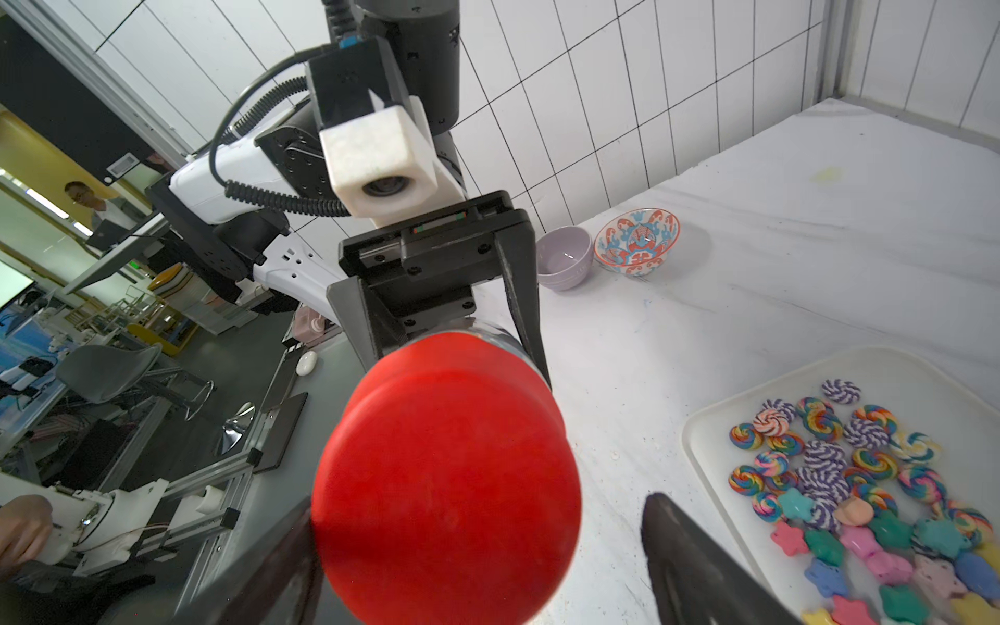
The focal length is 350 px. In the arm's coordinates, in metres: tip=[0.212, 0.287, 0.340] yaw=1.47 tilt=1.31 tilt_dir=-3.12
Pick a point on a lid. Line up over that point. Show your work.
Lid: pixel (448, 475)
Spot straight below the gripper: (488, 511)
Error right in the picture ≈ 0.003 m
Error up in the picture ≈ -0.003 m
Picture right, in the arm's axes = (cos(yaw), sin(yaw)) = (cos(1.47), sin(1.47)) = (0.101, 0.995)
Picture up, in the arm's axes = (-sin(yaw), cos(yaw)) = (-0.995, 0.101)
Move = error right × picture right + error up × picture up = 0.003 × (0.101, 0.995) + (-0.003) × (-0.995, 0.101) = (0.003, 0.003) m
Goal = tip + move = (0.212, 0.287) + (0.003, 0.003) = (0.215, 0.290) m
Length of the move = √(0.003² + 0.003²) = 0.004 m
Lined up before moving (within 0.02 m)? 0.004 < 0.02, so yes
